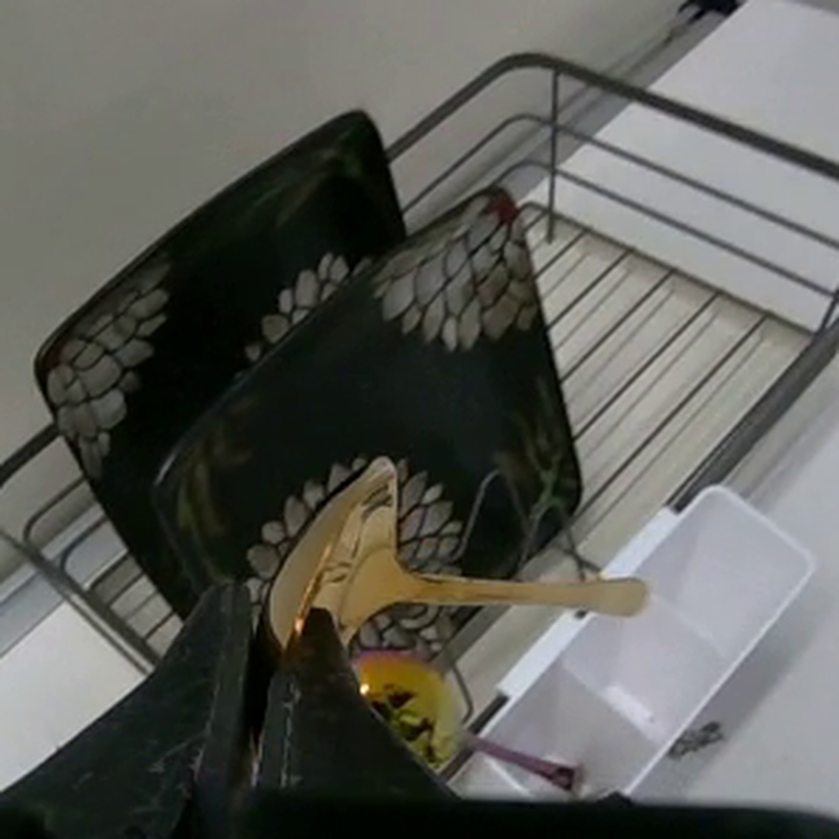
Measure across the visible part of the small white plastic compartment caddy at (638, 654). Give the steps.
Actual span ≈ 12.9 cm
Opposite edges: (546, 759), (762, 514)
Apparent span = √((762 − 546)² + (759 − 514)²) = 327 px
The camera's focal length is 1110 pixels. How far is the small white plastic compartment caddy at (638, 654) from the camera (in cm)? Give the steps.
Depth = focal length × actual span ÷ apparent span = 1110 × 12.9 ÷ 327 = 43.8 cm
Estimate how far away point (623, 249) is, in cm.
65.3
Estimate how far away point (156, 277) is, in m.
0.448
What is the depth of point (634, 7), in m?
0.804
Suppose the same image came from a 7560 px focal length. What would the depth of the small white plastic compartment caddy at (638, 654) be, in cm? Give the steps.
Depth = focal length × actual span ÷ apparent span = 7560 × 12.9 ÷ 327 = 298.2 cm
